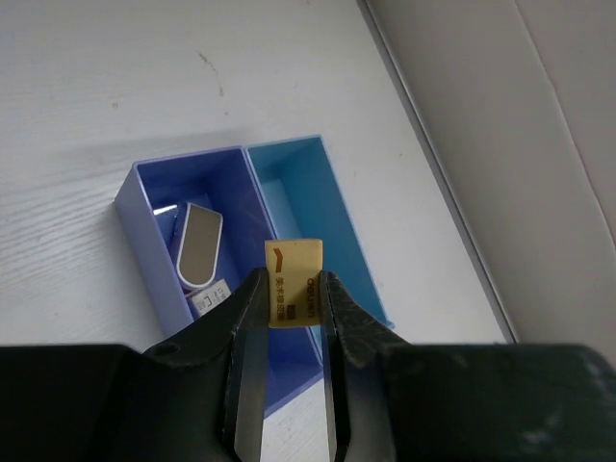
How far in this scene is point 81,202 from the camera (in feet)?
0.83

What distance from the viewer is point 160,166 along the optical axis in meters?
0.23

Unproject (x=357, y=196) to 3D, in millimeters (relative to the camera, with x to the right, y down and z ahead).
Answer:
(52, -44, 415)

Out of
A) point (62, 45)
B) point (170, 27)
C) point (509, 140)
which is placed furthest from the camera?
point (509, 140)

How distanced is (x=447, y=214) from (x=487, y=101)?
0.510 feet

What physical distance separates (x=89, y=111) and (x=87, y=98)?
0.01 m

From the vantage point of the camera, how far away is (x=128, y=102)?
28.8cm

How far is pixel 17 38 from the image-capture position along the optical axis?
0.833 ft

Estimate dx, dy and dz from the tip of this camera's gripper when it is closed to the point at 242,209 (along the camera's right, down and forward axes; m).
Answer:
(-0.044, -0.036, 0.125)

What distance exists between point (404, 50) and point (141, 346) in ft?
1.69

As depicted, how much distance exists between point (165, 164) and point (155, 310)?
0.350 ft

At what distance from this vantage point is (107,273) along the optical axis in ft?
0.84

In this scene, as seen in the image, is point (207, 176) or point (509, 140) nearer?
point (207, 176)

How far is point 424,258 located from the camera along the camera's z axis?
46.5 cm

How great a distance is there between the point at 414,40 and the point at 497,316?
1.365 feet

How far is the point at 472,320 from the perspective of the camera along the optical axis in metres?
0.50

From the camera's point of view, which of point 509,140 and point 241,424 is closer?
point 241,424

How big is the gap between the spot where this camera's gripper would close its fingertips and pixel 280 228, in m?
0.19

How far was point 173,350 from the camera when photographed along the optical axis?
72mm

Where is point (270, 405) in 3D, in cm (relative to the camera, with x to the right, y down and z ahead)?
(-2.4, 10.2, 22.6)

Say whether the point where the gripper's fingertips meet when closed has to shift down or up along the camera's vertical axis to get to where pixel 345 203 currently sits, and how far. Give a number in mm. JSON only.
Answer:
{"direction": "up", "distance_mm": 43}

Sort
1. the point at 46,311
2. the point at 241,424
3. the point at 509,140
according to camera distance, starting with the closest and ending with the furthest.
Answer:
the point at 241,424 → the point at 46,311 → the point at 509,140

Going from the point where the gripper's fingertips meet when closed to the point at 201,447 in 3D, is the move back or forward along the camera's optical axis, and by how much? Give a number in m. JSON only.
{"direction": "back", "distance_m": 0.085}

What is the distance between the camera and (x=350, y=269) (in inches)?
12.43

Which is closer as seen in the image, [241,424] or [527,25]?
[241,424]

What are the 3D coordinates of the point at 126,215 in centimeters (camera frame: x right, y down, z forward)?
(-12.4, -1.4, 25.3)

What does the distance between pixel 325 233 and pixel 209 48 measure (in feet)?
0.66
